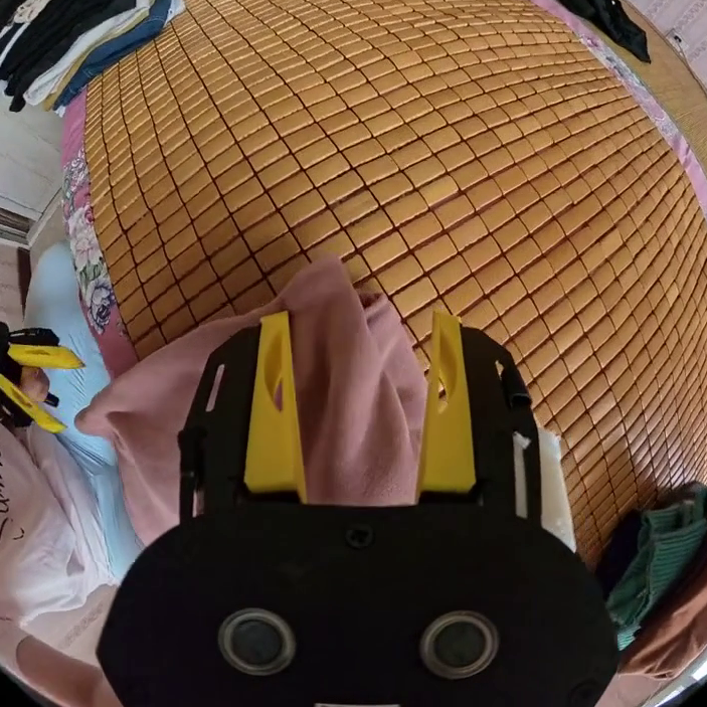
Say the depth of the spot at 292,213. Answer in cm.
about 21.9 cm
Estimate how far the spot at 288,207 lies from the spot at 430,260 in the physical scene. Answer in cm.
about 13.2 cm
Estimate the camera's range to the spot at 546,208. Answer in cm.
about 21.3 cm
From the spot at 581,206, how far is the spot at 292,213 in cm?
about 30.0 cm
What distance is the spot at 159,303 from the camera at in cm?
about 22.8 cm
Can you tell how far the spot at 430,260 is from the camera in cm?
about 22.0 cm
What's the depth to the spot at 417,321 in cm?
about 22.3 cm
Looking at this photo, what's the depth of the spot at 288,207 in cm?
about 21.9 cm
